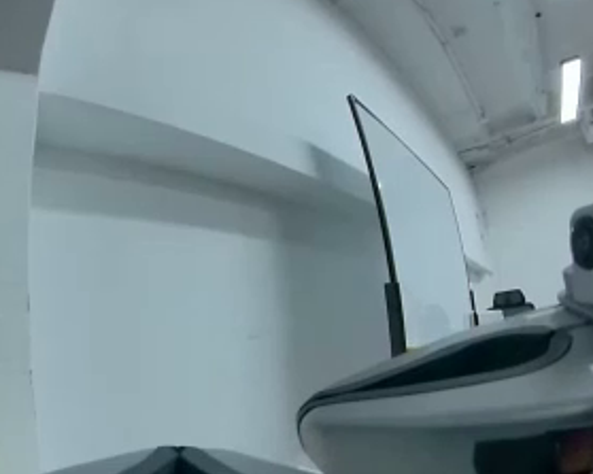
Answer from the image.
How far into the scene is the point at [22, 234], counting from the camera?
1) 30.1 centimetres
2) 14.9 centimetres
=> 1) 30.1 centimetres
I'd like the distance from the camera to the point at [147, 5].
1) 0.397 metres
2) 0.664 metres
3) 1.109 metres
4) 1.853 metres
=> 2) 0.664 metres
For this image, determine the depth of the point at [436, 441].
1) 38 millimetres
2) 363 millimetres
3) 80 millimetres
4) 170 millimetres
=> 3) 80 millimetres
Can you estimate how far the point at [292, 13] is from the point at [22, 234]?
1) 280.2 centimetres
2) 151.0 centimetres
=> 2) 151.0 centimetres
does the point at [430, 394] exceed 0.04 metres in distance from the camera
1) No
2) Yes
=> 2) Yes
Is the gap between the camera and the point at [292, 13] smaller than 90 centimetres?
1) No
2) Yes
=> 1) No
